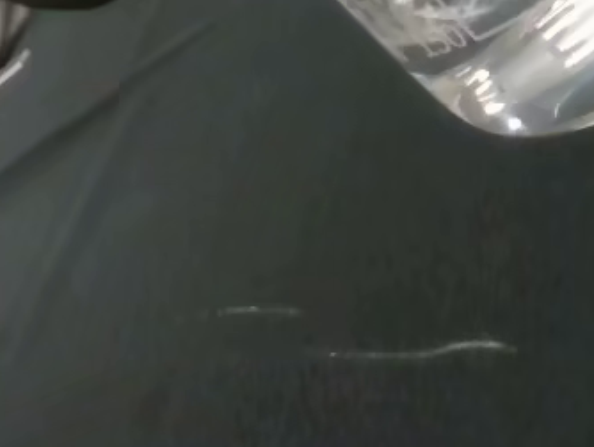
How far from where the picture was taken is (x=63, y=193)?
1.674 feet

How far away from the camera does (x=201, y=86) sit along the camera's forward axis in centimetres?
46.8

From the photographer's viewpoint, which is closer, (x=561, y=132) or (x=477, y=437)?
(x=477, y=437)

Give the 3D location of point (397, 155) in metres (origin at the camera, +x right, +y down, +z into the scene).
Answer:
(0.029, -0.020, 0.315)

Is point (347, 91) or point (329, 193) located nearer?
point (329, 193)

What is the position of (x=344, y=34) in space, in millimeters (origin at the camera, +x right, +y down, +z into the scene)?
(17, -69, 396)

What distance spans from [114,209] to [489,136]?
0.205 metres

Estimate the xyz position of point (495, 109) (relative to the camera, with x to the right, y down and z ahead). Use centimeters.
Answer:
(4.9, -2.8, 27.4)

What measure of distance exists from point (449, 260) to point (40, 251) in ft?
0.859

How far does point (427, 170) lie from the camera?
29.9cm

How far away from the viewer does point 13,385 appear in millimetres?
405

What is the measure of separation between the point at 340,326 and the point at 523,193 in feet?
0.188

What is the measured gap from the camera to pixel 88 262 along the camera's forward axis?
17.03 inches

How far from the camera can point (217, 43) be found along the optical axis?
1.602ft

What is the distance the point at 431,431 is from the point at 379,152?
0.365 feet

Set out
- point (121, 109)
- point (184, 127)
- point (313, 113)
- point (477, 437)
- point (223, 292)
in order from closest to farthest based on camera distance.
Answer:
point (477, 437)
point (223, 292)
point (313, 113)
point (184, 127)
point (121, 109)

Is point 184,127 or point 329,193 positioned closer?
point 329,193

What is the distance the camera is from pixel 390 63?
0.354 m

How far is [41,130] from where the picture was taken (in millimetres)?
608

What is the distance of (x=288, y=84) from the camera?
40.2 centimetres

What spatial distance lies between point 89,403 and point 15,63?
479mm

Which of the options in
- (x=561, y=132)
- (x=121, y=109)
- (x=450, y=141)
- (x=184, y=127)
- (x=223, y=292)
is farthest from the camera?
(x=121, y=109)

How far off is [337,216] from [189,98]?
0.171m
